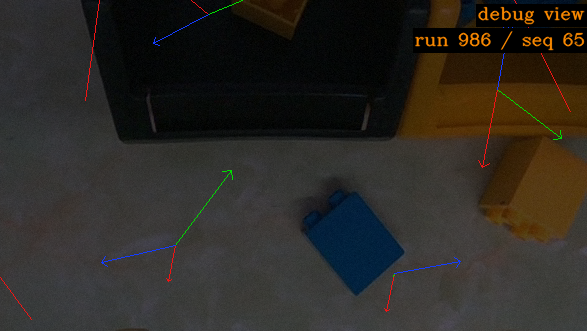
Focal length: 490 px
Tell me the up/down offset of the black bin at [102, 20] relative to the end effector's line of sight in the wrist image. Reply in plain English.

In the tool frame, the up-or-down offset from the tool line to the black bin at [102, 20] is 3.6 centimetres up.

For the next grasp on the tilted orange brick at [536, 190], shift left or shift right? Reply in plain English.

Relative to the gripper, the tilted orange brick at [536, 190] is on the right.

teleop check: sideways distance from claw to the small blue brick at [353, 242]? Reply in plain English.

In the left-right direction, the small blue brick at [353, 242] is displaced from the claw by 1.5 centimetres right.

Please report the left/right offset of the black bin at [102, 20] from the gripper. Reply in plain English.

The side-to-side move that centers the gripper on the black bin at [102, 20] is 7.5 centimetres left.

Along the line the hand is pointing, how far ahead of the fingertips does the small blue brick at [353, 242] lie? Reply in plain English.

Only counting the approach direction, the small blue brick at [353, 242] is forward of the fingertip plane by 11.7 centimetres.

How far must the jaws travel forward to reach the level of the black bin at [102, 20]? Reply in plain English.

For the fingertips to be even with the black bin at [102, 20], the arm must advance 9.9 centimetres.

